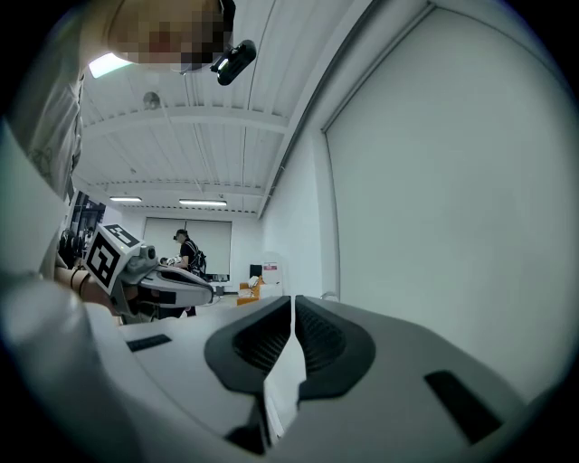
Point 213,180 appears at a camera distance of 2.77 m.
Measured from the camera, point 279,179 is 2.62 m away.
The scene depth at point 255,227 is 4.99 m.
Judging by eye, point 212,262 is 4.48 m from the camera.
The depth of point 408,251 is 0.51 m.
